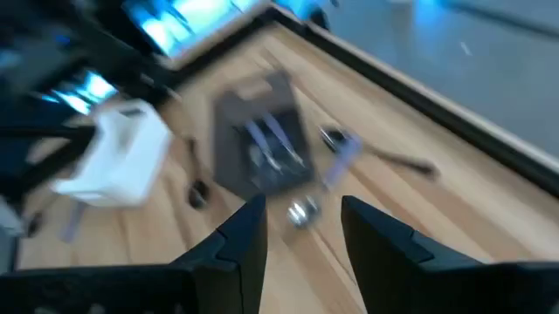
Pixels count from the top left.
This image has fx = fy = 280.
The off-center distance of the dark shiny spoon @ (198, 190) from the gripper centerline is sixteen centimetres to the left.
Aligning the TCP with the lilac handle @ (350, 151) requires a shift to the right.
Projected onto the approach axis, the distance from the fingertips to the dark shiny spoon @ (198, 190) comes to thirty-four centimetres.
